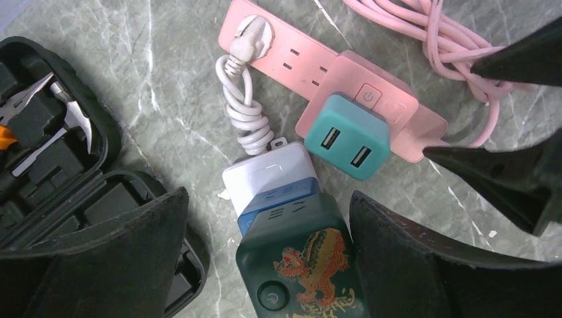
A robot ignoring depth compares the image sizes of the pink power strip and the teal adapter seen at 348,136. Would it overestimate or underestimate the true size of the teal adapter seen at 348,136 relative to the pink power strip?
Overestimate
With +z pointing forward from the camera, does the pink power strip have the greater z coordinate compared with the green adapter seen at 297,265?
Yes
